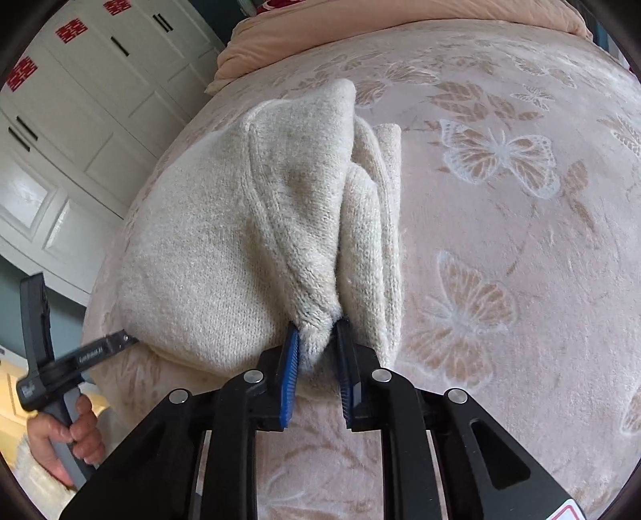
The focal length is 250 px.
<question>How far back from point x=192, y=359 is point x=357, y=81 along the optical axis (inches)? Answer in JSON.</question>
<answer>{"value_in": 6.8}</answer>
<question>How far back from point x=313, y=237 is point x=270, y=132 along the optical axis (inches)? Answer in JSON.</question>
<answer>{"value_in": 1.0}</answer>
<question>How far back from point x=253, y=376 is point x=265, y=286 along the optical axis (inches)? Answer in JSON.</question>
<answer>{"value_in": 1.8}</answer>
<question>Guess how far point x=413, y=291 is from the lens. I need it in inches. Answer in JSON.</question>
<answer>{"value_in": 5.3}</answer>
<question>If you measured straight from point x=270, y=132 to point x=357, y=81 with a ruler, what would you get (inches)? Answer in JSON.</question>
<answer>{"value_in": 10.6}</answer>
